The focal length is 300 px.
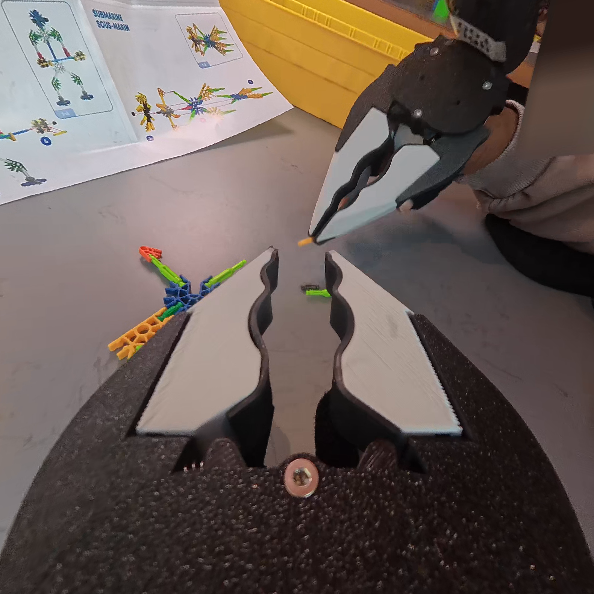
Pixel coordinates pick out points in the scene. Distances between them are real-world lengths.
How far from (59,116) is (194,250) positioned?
0.552 feet

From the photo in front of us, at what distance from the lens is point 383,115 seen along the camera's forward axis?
21.2 centimetres

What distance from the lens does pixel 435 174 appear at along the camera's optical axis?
7.80 inches

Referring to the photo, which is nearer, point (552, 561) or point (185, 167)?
point (552, 561)

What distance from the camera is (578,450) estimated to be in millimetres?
206

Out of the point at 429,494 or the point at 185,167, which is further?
the point at 185,167

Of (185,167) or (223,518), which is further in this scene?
(185,167)

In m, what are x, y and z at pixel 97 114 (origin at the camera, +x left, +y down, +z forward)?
(0.178, -0.165, 0.271)

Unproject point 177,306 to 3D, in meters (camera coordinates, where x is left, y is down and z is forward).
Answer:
(0.077, 0.005, 0.197)

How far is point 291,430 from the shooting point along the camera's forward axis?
175 mm

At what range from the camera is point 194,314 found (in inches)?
3.79

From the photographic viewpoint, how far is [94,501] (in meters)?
0.06

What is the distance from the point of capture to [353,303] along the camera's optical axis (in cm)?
10.0

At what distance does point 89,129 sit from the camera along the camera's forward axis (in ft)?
0.89

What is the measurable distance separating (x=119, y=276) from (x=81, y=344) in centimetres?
5.1

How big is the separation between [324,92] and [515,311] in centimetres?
35.6

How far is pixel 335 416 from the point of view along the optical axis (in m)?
0.08

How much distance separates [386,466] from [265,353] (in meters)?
0.04

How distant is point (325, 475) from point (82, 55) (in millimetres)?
356

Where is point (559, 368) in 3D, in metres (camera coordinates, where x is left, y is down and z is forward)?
(-0.218, 0.058, 0.247)

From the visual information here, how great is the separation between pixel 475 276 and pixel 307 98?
1.075ft
